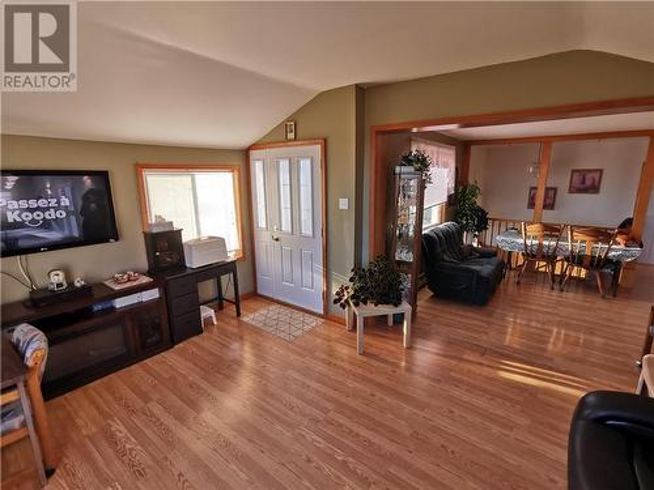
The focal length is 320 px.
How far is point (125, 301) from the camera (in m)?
2.801
